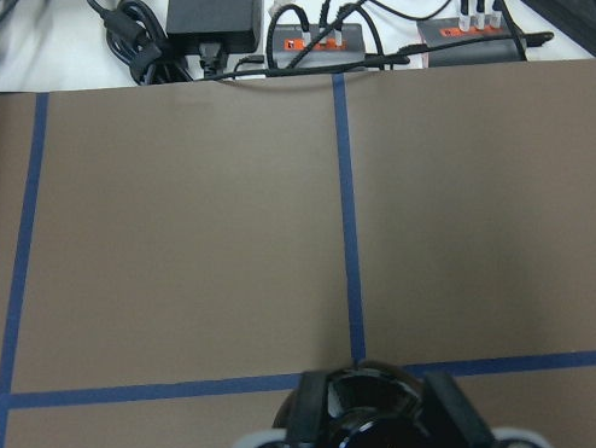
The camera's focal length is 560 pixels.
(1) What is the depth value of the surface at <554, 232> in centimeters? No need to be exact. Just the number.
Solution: 40
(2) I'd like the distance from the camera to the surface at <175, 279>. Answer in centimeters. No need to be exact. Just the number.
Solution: 41
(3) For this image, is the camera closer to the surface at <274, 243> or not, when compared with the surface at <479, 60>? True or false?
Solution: True.
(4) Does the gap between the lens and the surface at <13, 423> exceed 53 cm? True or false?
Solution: False.
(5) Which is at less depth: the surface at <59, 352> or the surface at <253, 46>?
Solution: surface at <59, 352>
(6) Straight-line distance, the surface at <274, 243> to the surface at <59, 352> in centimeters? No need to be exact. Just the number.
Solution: 16
